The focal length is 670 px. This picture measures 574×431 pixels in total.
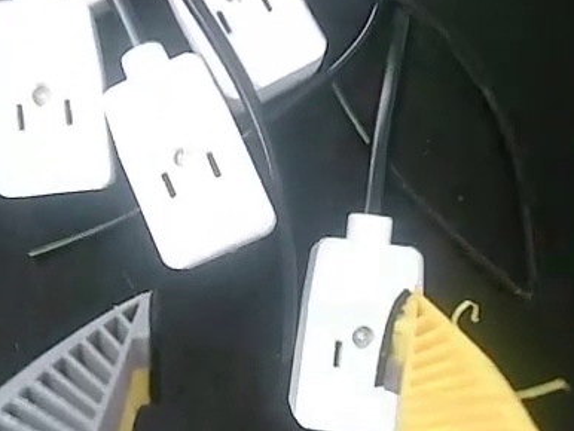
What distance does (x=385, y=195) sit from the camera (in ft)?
0.635

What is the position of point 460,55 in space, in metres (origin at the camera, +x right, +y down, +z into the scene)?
(0.048, -0.045, 0.197)

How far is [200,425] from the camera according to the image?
0.186 meters

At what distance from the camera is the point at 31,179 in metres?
0.157

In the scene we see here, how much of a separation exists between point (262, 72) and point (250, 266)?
5.5cm

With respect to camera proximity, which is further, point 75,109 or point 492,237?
point 492,237

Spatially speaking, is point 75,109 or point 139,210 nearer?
point 75,109

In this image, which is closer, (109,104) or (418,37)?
(109,104)

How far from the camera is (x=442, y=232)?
0.194 meters

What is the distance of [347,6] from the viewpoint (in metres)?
0.196

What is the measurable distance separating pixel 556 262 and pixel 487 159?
3.4cm

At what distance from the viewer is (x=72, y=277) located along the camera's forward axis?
185mm

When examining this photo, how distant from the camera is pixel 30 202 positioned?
0.607 ft

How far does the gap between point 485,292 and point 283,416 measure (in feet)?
0.216

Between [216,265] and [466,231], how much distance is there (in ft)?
0.230

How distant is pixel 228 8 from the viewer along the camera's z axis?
0.547 feet

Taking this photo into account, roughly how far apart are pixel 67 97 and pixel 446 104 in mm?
104

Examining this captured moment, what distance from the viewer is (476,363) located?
0.369 feet

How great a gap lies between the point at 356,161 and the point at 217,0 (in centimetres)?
5.9

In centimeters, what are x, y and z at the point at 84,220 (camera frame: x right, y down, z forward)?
(-5.7, 0.1, 18.6)

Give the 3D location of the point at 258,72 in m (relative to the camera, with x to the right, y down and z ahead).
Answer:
(-0.007, -0.035, 0.167)
